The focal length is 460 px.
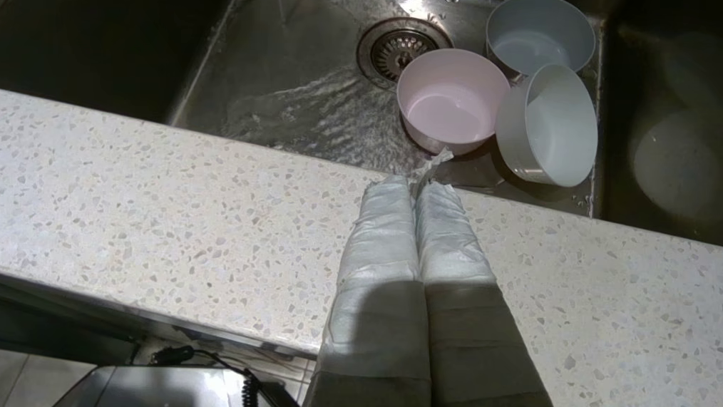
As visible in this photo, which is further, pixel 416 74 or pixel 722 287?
pixel 416 74

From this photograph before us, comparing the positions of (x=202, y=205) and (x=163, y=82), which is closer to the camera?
(x=202, y=205)

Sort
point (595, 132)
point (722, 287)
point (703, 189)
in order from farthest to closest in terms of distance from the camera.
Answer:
point (595, 132) > point (703, 189) > point (722, 287)

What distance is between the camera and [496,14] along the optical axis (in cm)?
52.0

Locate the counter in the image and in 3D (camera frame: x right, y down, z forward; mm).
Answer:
(122, 198), at (-121, -2, 232)

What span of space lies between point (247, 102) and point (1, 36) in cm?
24.8

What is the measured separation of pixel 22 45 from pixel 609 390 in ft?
1.38

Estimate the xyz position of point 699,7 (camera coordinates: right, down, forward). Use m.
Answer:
(0.275, -0.160, 0.374)

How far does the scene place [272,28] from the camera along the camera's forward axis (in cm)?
57.6

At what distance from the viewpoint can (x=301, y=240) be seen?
0.21 m

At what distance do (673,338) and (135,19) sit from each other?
48.3cm

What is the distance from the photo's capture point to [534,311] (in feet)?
0.68

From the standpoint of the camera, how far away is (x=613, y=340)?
0.20 meters

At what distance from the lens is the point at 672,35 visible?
0.41 metres

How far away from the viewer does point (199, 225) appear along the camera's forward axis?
0.724 feet

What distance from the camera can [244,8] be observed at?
1.937 feet

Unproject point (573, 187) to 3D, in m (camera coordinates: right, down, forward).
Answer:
(0.223, -0.017, 0.481)

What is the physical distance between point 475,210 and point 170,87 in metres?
0.41
